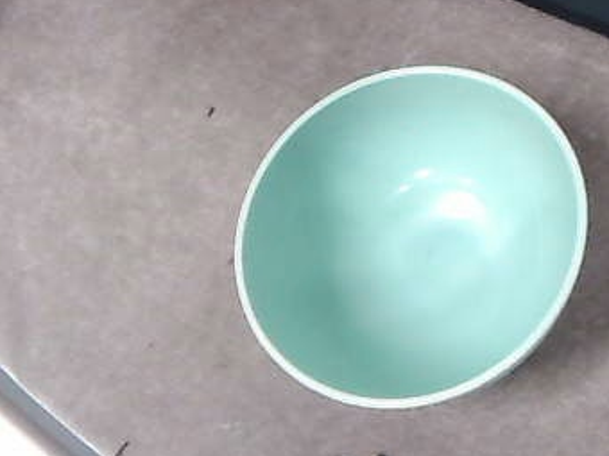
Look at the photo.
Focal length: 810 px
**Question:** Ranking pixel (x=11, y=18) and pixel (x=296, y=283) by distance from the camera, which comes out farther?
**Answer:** Pixel (x=11, y=18)

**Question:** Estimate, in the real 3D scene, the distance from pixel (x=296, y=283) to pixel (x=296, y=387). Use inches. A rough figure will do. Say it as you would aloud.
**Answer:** Two inches

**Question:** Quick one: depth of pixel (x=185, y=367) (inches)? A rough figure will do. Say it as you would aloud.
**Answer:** Thirteen inches

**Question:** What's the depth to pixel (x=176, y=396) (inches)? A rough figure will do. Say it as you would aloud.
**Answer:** Thirteen inches

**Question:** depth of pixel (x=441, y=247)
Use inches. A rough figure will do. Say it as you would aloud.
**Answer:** Twelve inches

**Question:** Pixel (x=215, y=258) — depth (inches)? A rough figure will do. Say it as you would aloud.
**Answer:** Fourteen inches

